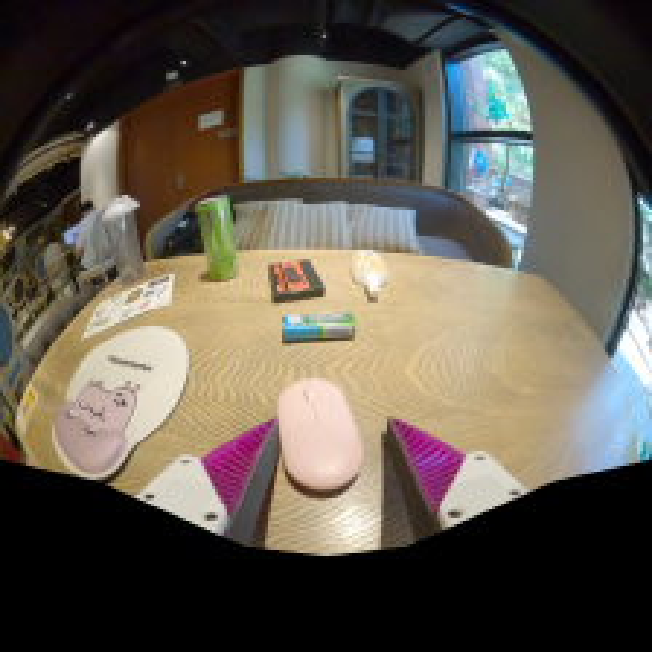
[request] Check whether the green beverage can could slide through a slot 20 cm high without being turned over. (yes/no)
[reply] Yes.
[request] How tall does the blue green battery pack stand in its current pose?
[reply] 2.4 cm.
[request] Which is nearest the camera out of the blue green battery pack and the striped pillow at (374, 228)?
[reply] The blue green battery pack.
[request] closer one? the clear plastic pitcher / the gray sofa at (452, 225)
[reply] The clear plastic pitcher.
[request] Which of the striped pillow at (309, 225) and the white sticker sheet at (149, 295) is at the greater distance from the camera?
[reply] The striped pillow.
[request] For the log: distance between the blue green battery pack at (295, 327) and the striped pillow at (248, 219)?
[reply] 122.4 cm.
